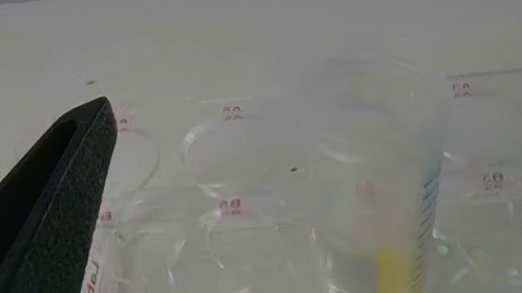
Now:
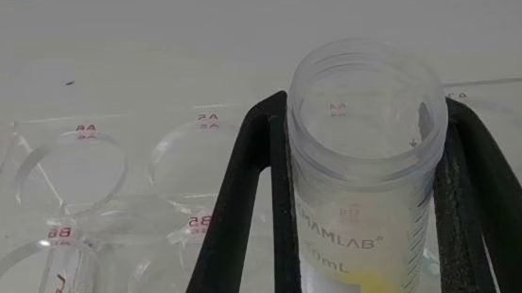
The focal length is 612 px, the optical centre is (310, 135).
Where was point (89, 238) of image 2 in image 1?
[117, 228]
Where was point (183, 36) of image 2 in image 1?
[197, 34]
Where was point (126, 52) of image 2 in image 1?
[143, 50]
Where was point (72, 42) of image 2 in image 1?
[90, 41]
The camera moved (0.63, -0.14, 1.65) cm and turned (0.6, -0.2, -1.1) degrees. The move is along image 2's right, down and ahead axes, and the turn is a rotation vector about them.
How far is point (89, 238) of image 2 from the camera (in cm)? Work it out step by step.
Same point in image 1: (117, 228)
Lens distortion: small
Corrected for the turn = (117, 228) rotated by (-0.6, 0.2, 1.1) degrees = (117, 231)
Disparity in x = 117 - 89 = 28 px
Pixels from centre = 117 - 310 = -193 px
Depth = (focal length * move right - pixels from centre * move ahead) / disparity = (612 * 0.63 - (-193) * 1.65) / 28 = (385.56 - (-318.45)) / 28 = 704.01 / 28 = 25.1 cm
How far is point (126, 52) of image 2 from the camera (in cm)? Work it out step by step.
Same point in image 1: (143, 50)
Lens distortion: small
Corrected for the turn = (143, 50) rotated by (-0.6, 0.2, 1.1) degrees = (147, 53)
Disparity in x = 147 - 126 = 21 px
Pixels from centre = 147 - 310 = -163 px
Depth = (focal length * move right - pixels from centre * move ahead) / disparity = (612 * 0.63 - (-163) * 1.65) / 21 = (385.56 - (-268.95)) / 21 = 654.51 / 21 = 31.2 cm
